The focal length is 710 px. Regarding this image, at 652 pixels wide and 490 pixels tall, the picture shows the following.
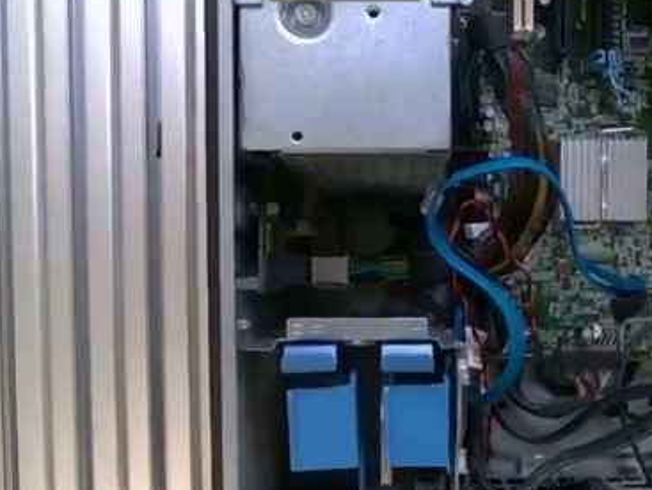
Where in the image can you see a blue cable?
(492, 293)

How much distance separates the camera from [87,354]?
38.1 cm

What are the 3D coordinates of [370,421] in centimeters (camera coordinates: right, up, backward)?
(1.5, -5.7, -22.6)

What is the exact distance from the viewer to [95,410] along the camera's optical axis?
0.38m

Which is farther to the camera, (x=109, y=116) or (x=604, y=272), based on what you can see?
(x=109, y=116)

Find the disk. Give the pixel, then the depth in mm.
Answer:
[418, 421], 215 mm

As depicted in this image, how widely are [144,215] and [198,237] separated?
29 mm

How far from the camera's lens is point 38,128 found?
389mm

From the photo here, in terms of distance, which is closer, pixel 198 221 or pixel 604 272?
pixel 604 272

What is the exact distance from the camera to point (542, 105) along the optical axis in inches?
13.54

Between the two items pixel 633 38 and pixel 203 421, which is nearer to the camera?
pixel 633 38

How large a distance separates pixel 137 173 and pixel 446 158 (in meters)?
0.21

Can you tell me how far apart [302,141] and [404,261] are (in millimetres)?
102

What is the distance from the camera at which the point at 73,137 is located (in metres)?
0.39

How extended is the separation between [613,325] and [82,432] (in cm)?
28.1

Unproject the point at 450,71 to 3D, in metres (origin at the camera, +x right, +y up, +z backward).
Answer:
(0.037, 0.051, -0.209)

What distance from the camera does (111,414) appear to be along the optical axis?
1.243ft

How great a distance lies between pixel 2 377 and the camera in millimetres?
383

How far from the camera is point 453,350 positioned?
21.9 centimetres
